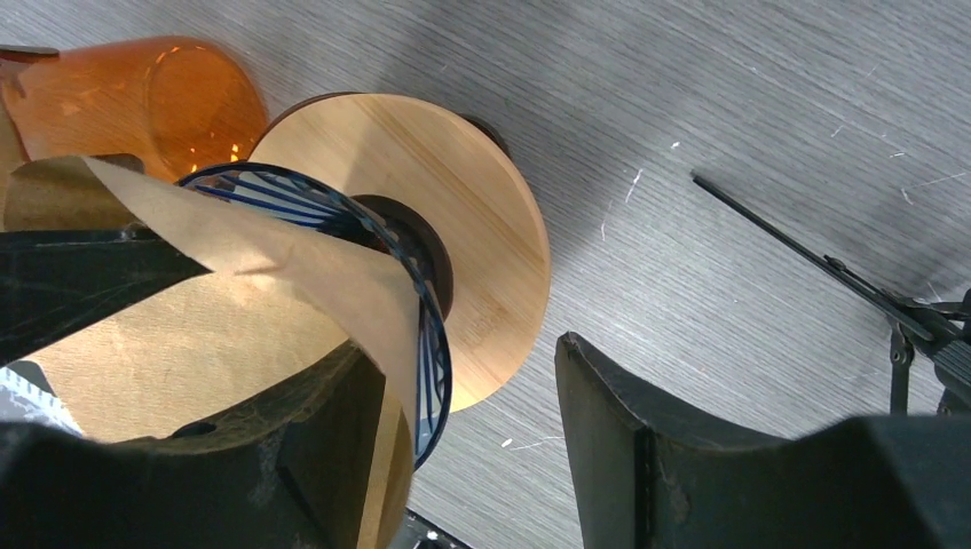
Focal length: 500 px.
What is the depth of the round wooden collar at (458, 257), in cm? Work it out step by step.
Actual size ≈ 10.6 cm
Edge pixels: (329, 96), (531, 348)
Size in the image = √((531 − 329)² + (348 − 96)²) = 323 px
Distance from the camera = focal length × actual size / size in the image = 500 × 10.6 / 323 = 16.4 cm
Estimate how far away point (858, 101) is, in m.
0.199
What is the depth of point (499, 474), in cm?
31.7
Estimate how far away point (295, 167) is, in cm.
16.8
